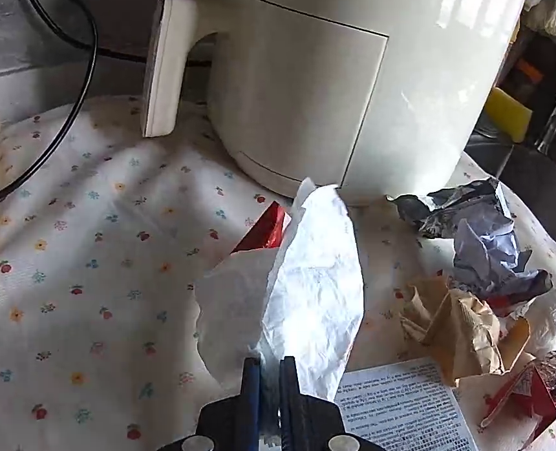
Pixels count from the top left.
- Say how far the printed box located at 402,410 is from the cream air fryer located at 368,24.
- Around 197mm, point to point.
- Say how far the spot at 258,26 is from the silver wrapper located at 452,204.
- Around 167mm, point to point.
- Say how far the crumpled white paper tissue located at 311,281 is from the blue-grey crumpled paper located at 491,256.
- Around 136mm, point to point.
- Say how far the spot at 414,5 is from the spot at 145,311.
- Around 223mm, point to point.
